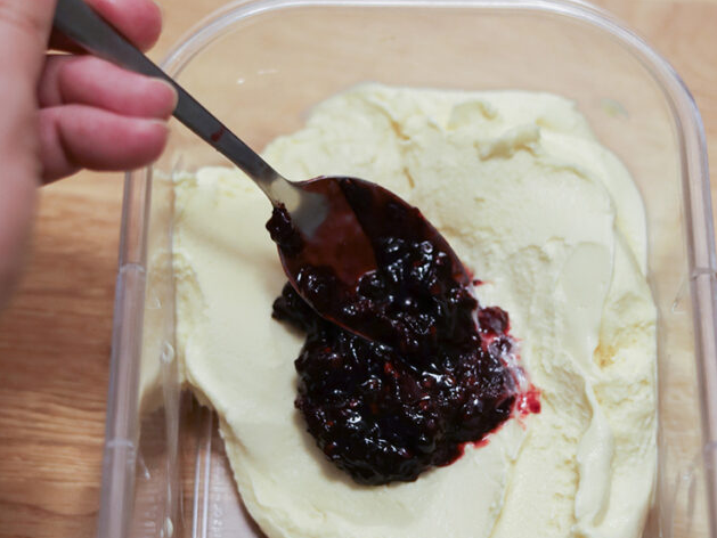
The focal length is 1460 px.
Query: How far into the scene is point (10, 401), counting from the camera?
Result: 355mm
Query: What distance is the black raspberry jam at (415, 359) from the camera at?
Result: 336mm
Query: Depth reading at point (48, 349)?
Result: 359mm
Query: Estimate the distance between the camera and point (319, 236).
Result: 338mm
